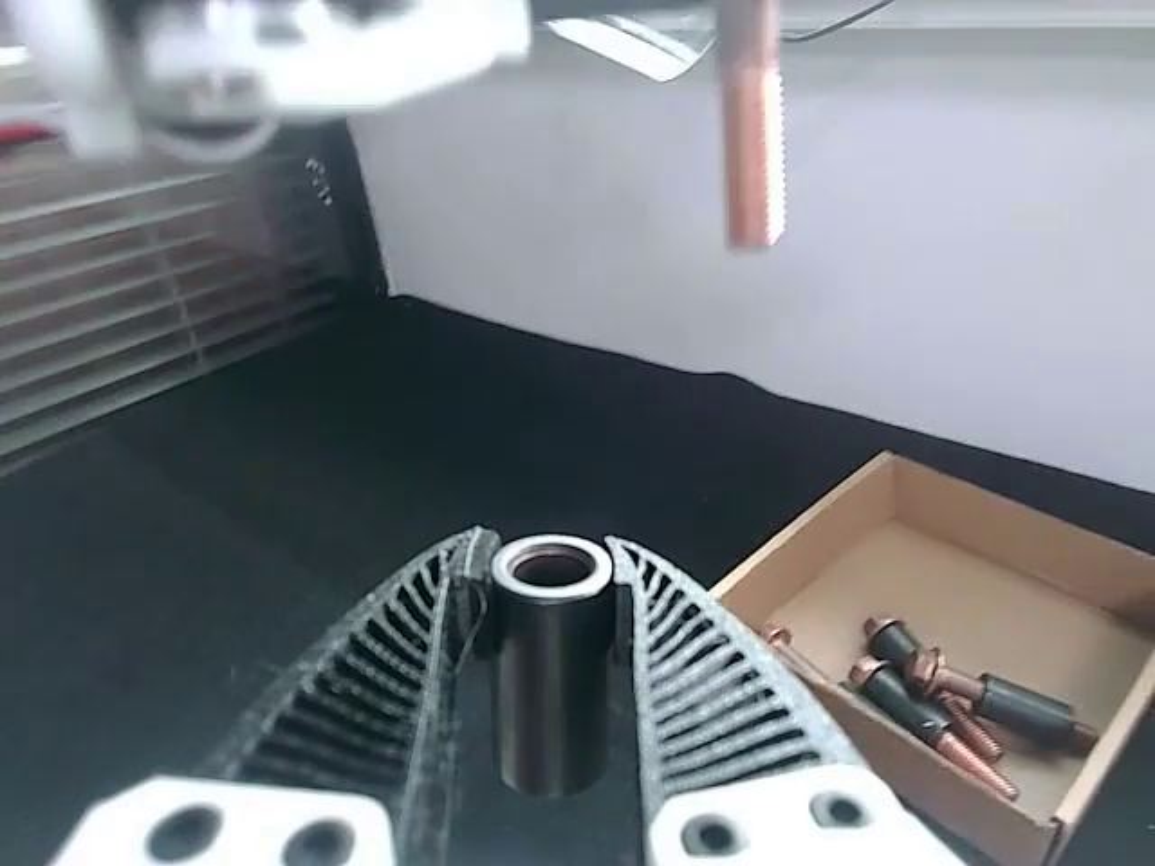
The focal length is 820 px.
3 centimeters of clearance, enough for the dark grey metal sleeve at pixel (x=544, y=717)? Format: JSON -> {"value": true}
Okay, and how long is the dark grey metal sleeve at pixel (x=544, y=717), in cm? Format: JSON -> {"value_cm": 4.1}
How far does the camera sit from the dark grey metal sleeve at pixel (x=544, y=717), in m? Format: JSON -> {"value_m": 0.126}
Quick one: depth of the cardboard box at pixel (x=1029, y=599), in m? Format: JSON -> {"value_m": 0.400}
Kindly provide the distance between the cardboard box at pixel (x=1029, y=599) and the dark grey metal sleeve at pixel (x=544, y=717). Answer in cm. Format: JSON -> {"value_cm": 35.8}
